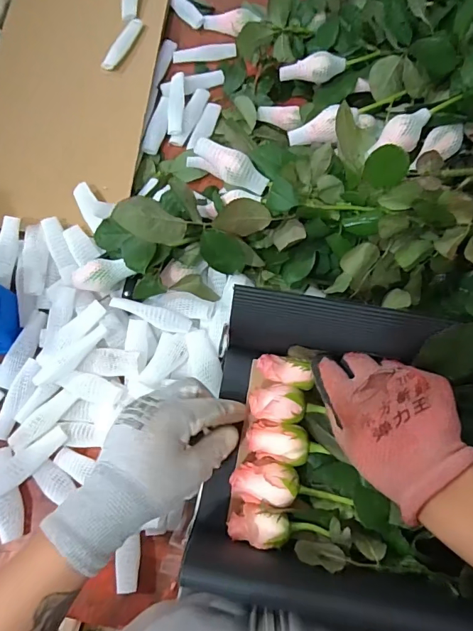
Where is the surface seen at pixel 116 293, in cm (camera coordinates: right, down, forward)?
(-13.9, -2.5, 49.7)

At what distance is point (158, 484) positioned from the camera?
0.959 feet

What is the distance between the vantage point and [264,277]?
47.6 cm

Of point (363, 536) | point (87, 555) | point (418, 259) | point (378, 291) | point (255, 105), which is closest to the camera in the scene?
point (87, 555)

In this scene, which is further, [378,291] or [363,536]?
[378,291]

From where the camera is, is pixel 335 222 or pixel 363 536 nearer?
pixel 363 536

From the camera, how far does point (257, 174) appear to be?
1.461 feet

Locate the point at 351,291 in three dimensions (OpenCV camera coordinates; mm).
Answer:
(122, -25, 450)

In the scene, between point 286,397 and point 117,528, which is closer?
point 117,528

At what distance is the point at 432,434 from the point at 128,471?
7.97 inches

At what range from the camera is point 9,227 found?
0.49 meters

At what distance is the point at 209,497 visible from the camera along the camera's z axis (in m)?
0.36

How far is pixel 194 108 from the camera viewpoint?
57.7cm

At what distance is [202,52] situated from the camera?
621mm

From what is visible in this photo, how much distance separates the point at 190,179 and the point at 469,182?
32.6cm

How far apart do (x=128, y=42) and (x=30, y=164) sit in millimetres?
234

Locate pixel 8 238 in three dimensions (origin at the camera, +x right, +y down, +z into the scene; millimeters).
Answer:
(-260, -88, 488)

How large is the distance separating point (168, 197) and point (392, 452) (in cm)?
33.4

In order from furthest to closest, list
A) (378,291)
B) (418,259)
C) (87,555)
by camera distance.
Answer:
(378,291) > (418,259) > (87,555)

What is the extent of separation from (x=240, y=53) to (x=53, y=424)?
0.55 m

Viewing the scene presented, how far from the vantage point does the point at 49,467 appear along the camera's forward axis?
43.5cm

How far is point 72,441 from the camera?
0.44 m

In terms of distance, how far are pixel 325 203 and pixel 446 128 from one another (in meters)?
0.16
